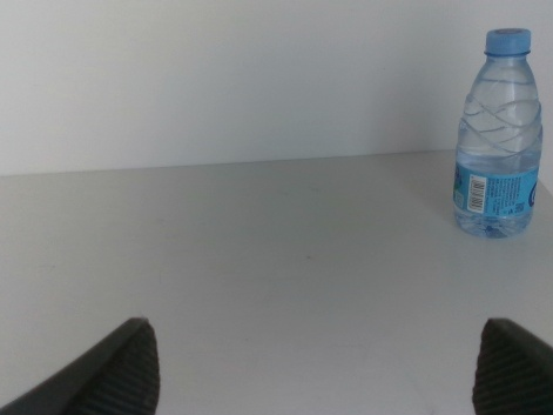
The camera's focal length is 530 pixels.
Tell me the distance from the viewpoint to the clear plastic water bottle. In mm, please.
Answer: 406 mm from the camera.
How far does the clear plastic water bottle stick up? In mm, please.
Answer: It stands 163 mm high.
